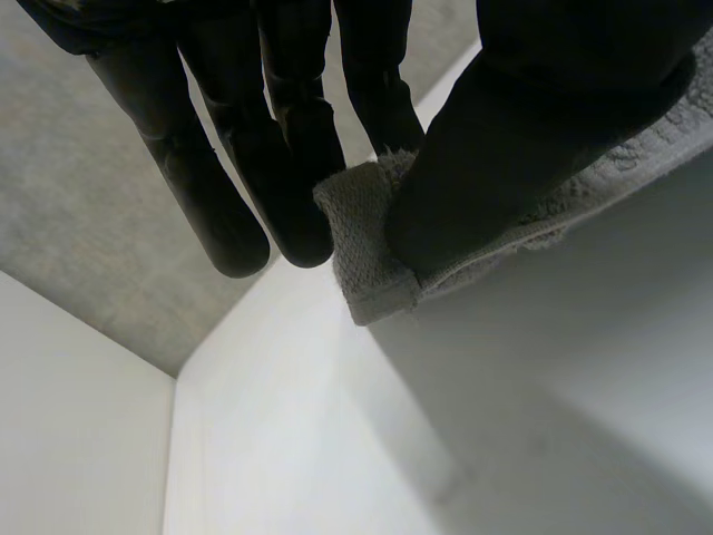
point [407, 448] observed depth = 273 millimetres
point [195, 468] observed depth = 463 millimetres
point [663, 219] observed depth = 248 millimetres
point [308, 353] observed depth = 447 millimetres
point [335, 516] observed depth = 280 millimetres
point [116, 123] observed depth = 625 millimetres
